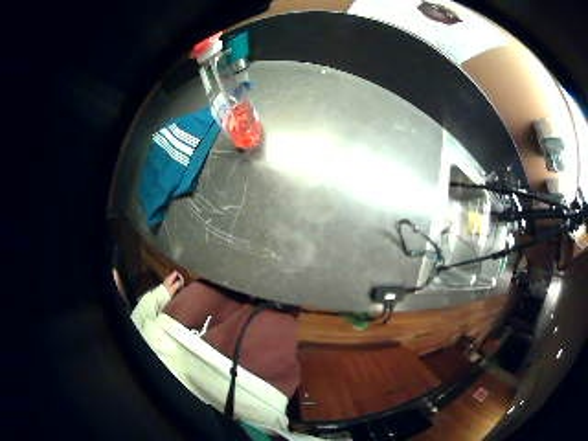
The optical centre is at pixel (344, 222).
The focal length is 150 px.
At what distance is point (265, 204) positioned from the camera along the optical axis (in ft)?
0.826

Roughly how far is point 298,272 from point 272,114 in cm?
34.2

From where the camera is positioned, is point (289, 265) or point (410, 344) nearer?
point (289, 265)

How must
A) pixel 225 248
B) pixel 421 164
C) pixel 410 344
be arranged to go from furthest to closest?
pixel 410 344 → pixel 421 164 → pixel 225 248

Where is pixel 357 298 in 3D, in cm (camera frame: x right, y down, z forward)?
(2.7, 16.5, 30.0)

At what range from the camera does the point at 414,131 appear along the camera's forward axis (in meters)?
0.334

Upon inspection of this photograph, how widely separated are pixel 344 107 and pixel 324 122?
0.072 metres

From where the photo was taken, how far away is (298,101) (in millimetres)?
262

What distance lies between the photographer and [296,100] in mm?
261

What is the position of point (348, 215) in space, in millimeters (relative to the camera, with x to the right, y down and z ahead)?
(6, -13, 292)

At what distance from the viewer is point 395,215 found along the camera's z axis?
1.045 ft

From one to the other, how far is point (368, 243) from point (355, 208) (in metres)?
0.076

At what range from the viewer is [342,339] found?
0.977 meters

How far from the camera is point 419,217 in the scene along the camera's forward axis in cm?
33.6

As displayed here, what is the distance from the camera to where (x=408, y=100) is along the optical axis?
0.328 m

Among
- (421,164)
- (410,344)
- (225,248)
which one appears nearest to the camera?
(225,248)

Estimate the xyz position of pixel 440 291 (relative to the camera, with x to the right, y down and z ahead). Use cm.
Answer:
(29.0, 21.0, 36.6)

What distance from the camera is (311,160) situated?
27.2 cm

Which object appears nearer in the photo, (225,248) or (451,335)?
(225,248)

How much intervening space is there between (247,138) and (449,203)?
0.514 meters

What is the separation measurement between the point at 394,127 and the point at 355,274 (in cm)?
36.3

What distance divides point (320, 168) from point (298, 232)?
13.0 cm

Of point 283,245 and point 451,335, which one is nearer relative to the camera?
point 283,245
